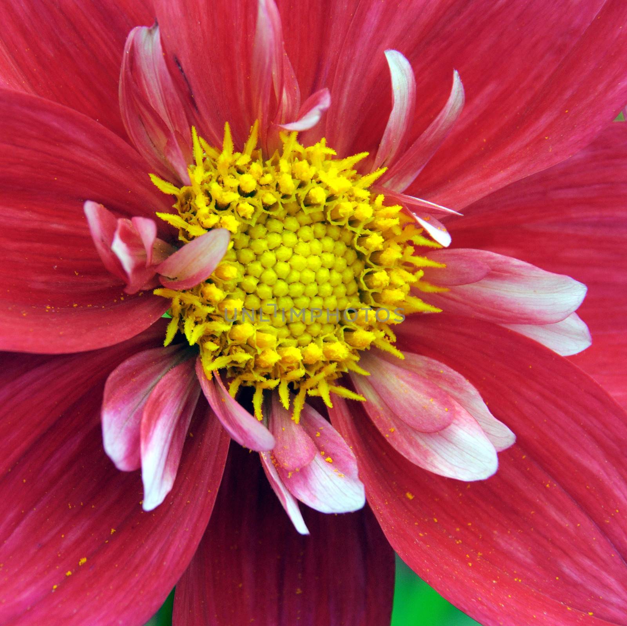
How far away does the yellow disc floret sit from the point where this was shot? [mm] Roughly is fine.
75
How far away does the spot at pixel 625,294 sit from the point where this was shot? [mm] Roughly is fine.
83
How far away does the spot at pixel 225,129 sit from the point where this was shot? [mm] Roughly is fine.
73
